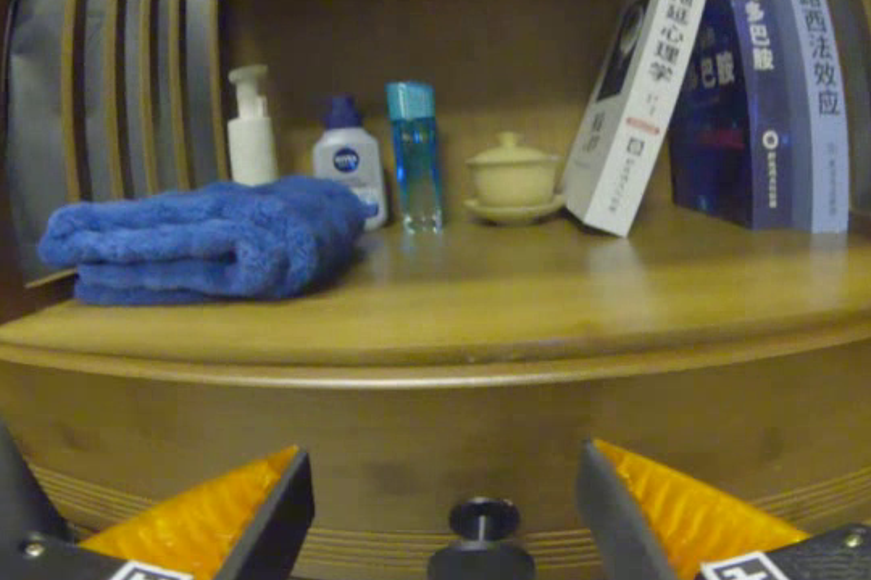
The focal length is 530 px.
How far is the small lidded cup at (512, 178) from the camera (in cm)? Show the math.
Physical size ≈ 7.3 cm
Edge pixels: (470, 178), (560, 178)
Size in the image = 560 - 470 = 90 px
Depth = focal length × physical size / size in the image = 530 × 7.3 / 90 = 43.0 cm
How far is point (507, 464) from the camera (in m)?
0.18
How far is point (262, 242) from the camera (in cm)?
24.3
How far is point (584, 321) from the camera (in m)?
0.20
